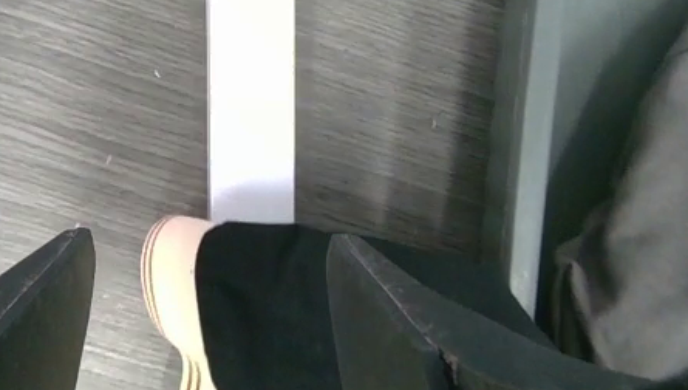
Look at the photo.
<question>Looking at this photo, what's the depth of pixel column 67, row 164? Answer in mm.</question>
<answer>231 mm</answer>
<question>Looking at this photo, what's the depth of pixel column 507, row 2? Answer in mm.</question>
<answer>249 mm</answer>
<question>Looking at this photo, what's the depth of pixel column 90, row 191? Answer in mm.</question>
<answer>234 mm</answer>
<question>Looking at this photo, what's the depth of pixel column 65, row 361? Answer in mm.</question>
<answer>117 mm</answer>
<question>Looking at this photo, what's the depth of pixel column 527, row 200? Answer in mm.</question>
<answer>204 mm</answer>
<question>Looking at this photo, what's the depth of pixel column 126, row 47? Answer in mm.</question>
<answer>233 mm</answer>
